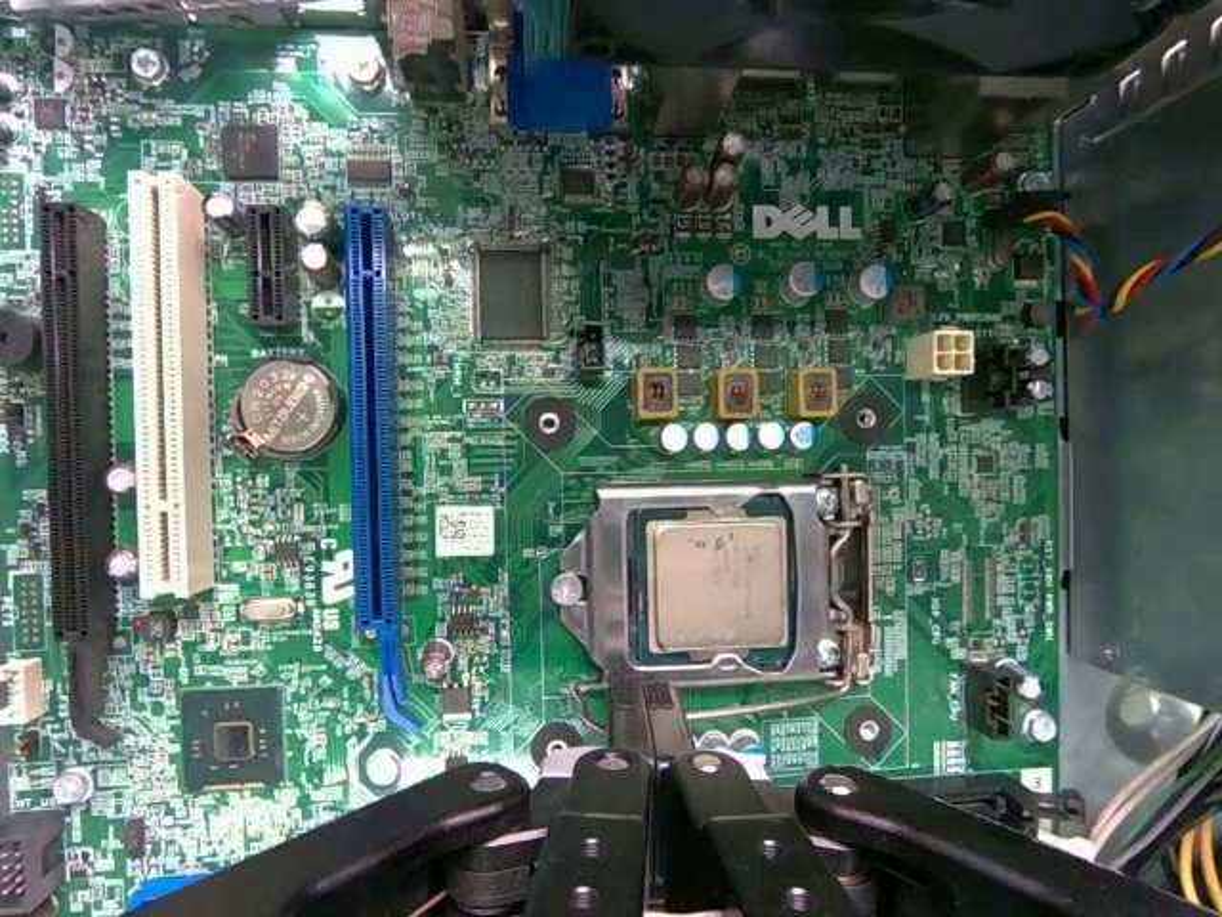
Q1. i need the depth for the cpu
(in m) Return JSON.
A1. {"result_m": 0.172}

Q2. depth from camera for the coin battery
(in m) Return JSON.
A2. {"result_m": 0.161}

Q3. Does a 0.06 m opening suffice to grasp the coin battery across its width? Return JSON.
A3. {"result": true}

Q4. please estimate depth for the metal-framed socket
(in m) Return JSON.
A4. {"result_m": 0.171}

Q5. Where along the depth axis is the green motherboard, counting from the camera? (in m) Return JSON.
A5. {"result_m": 0.173}

